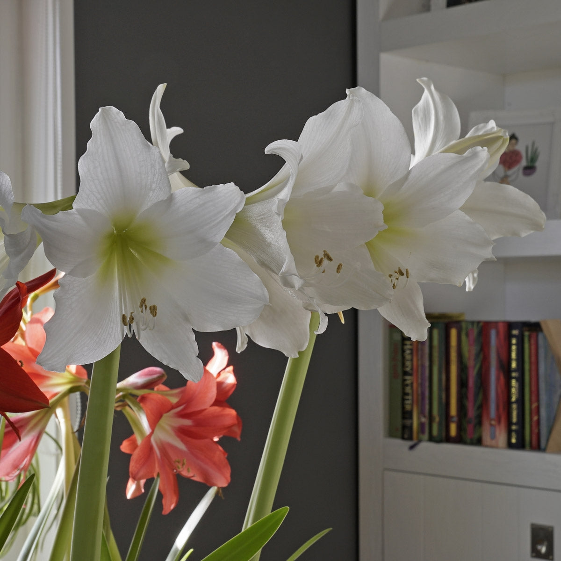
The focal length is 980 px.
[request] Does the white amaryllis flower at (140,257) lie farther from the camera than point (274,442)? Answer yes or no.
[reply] No.
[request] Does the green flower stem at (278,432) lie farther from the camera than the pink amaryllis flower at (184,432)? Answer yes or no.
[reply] No.
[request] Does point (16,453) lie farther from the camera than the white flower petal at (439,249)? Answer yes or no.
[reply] Yes.
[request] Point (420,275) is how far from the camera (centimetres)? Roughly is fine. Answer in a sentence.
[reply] Measured from the camera, point (420,275) is 57 centimetres away.
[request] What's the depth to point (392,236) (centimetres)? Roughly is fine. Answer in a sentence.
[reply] From the lens, point (392,236) is about 56 centimetres away.
